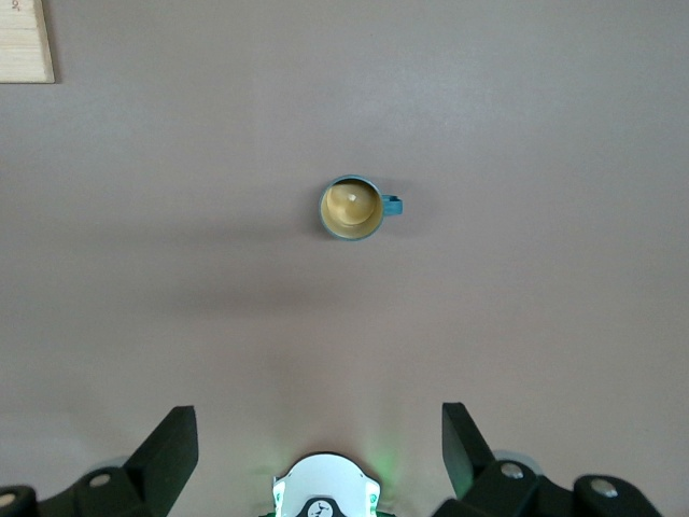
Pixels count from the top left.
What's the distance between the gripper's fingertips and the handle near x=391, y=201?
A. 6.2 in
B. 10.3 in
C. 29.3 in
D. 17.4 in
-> D
